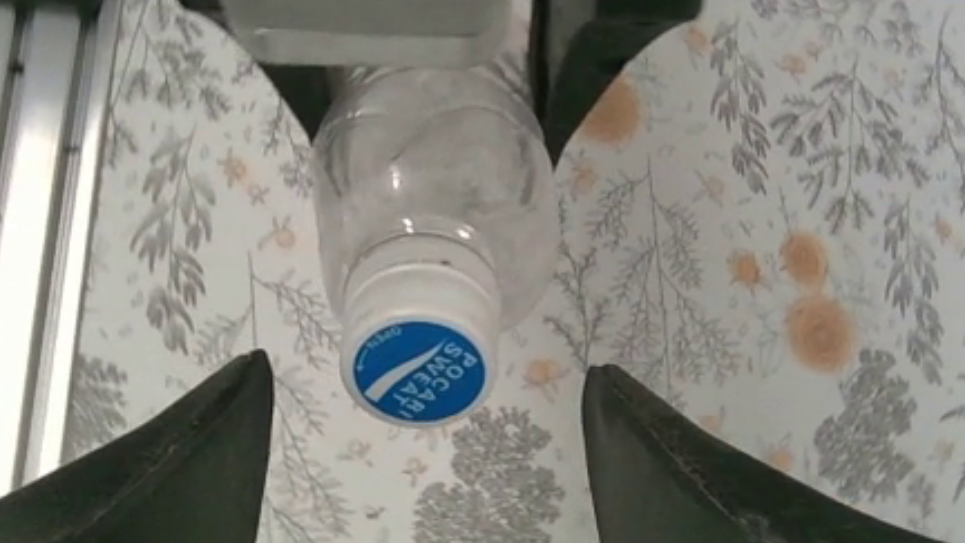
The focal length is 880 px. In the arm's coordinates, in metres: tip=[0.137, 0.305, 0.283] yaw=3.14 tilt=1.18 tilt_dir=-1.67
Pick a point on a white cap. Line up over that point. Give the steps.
White cap: pixel (418, 365)
Where the gripper would land: (408, 397)
Offset right in the image ≈ 0.001 m
Offset up in the image ≈ 0.005 m
Image right, in the arm's axes = (cos(yaw), sin(yaw)) = (cos(3.14), sin(3.14)) = (-1.000, 0.002)
Image up, in the arm's axes = (-sin(yaw), cos(yaw)) = (-0.002, -1.000)
Move = offset right × image right + offset up × image up = 0.001 × (-1.000, 0.002) + 0.005 × (-0.002, -1.000) = (-0.001, -0.005) m
Target = tip + move = (0.137, 0.305) + (-0.001, -0.005) = (0.136, 0.300) m
Distance to move = √((-0.001)² + (-0.005)²) = 0.005 m
Lined up before moving (within 0.02 m)? 0.005 < 0.02, so yes
